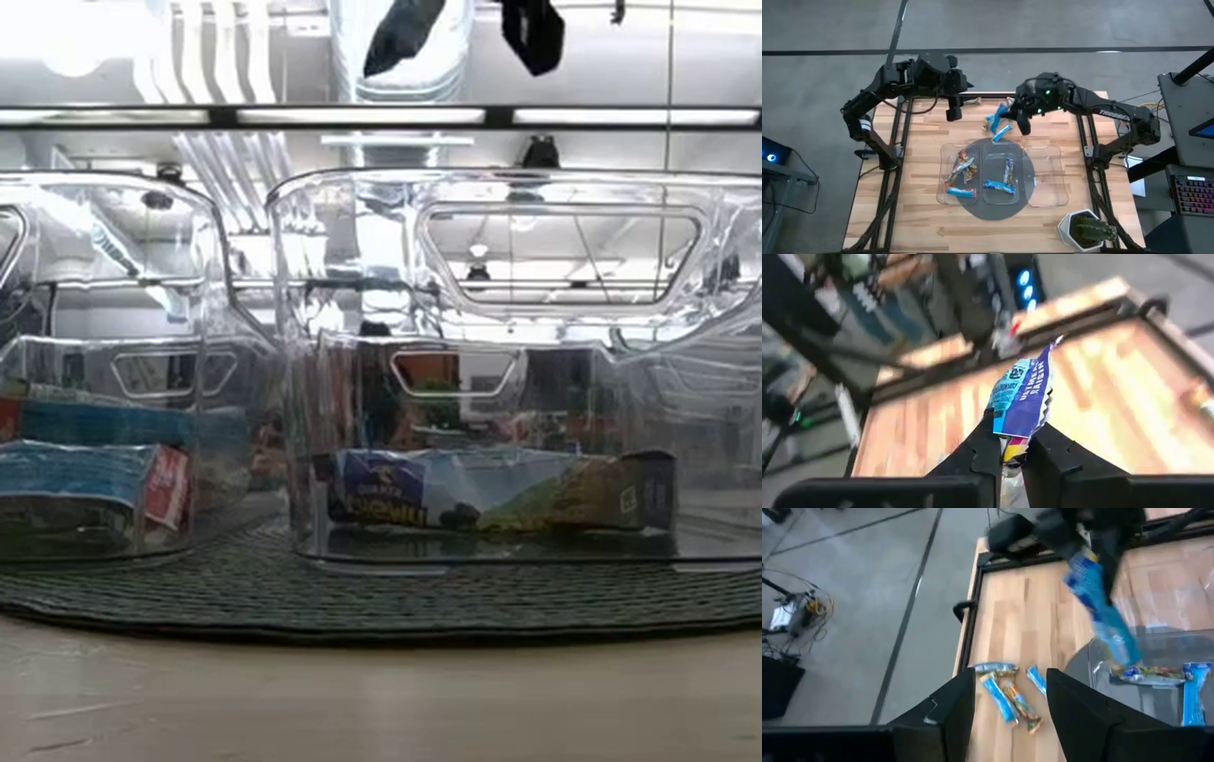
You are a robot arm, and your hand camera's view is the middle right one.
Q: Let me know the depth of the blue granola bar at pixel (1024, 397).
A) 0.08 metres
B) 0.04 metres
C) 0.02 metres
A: A
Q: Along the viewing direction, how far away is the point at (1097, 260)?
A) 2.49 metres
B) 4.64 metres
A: A
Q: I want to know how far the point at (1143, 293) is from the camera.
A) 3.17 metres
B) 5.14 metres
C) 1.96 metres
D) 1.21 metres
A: C
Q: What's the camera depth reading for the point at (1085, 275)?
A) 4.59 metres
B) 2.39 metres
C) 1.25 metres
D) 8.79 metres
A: B
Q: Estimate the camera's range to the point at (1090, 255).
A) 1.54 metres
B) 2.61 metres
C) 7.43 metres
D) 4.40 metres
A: B
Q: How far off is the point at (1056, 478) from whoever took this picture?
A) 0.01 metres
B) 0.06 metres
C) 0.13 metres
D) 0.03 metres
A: B
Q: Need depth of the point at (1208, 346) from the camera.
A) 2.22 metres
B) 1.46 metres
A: B
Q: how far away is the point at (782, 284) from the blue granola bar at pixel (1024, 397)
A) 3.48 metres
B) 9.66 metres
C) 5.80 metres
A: A
